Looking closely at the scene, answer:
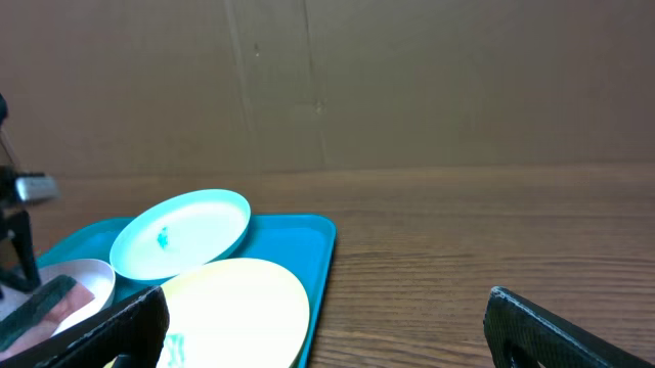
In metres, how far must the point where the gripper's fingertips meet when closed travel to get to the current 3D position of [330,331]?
0.24

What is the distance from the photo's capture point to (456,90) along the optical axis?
544 millimetres

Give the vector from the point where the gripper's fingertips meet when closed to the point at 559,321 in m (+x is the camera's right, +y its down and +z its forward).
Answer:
(0.050, -0.005, -0.025)

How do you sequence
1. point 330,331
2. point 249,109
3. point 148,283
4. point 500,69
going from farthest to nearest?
1. point 249,109
2. point 500,69
3. point 148,283
4. point 330,331

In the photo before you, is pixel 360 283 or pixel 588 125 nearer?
pixel 360 283

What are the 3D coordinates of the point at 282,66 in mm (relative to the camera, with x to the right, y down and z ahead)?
(-74, -208, 594)

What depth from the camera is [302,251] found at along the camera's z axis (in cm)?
41.6

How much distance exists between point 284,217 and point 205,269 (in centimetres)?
13.1

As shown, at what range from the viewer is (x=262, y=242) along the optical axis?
445 millimetres

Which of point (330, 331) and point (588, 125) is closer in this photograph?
point (330, 331)

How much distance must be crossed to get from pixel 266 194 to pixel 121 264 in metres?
0.24

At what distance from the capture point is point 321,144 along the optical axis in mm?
641

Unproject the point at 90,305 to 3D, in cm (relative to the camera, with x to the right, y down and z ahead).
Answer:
(-26.1, 13.7, 36.7)

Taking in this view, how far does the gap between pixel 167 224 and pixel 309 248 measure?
0.778 ft

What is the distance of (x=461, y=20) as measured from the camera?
1.640ft

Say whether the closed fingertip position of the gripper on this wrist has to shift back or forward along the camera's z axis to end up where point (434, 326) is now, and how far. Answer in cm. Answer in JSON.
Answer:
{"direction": "forward", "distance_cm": 20.5}

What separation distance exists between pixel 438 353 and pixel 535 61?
45.6 cm

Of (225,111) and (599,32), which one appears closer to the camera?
(599,32)

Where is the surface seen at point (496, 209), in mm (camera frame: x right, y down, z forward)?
(235, 36, 451)

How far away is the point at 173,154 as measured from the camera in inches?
28.59

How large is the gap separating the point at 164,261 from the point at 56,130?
58.4 cm

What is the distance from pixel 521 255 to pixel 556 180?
20.4cm

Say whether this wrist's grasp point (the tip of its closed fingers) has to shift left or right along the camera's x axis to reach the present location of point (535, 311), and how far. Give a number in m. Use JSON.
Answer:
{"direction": "right", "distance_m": 0.048}

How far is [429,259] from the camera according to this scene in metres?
0.38

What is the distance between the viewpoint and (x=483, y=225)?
1.384 ft

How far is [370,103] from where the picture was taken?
586mm

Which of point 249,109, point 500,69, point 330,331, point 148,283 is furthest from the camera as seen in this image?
point 249,109
